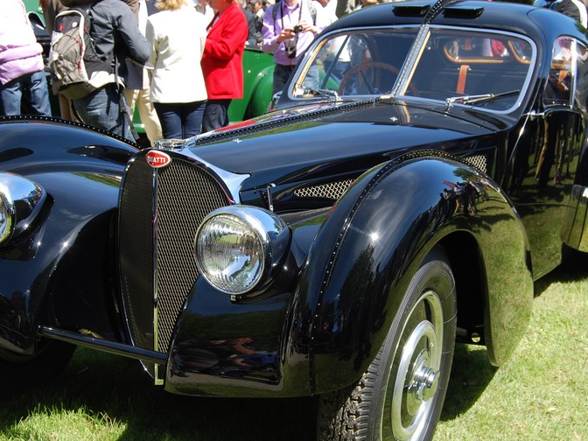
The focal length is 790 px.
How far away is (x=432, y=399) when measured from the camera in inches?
118

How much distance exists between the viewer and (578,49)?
4.54 m

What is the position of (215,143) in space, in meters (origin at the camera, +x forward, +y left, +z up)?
(3.16, 0.32, 0.31)

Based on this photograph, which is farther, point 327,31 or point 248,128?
point 327,31

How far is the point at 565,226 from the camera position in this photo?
181 inches

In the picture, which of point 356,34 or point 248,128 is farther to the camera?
point 356,34

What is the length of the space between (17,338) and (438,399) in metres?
1.60

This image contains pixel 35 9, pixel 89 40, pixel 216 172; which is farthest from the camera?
pixel 35 9

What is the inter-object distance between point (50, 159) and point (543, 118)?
2473 millimetres

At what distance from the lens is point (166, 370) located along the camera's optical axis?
2564 millimetres

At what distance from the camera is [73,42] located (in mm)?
5424

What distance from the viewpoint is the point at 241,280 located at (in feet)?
8.12

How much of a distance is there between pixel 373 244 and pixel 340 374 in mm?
408

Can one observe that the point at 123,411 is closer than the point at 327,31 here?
Yes

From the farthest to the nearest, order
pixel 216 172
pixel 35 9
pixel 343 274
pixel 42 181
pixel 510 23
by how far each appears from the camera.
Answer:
pixel 35 9
pixel 510 23
pixel 42 181
pixel 216 172
pixel 343 274

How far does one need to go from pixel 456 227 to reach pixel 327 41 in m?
2.04

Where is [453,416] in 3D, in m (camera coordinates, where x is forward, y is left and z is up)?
(3.44, -0.69, -0.85)

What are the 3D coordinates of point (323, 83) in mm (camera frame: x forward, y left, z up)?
(4290, -161, 751)

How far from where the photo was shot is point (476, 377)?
3.79 meters

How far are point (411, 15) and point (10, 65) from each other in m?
3.92

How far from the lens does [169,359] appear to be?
2555 mm

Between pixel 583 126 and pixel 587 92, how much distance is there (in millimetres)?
232

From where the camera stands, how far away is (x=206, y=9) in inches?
350
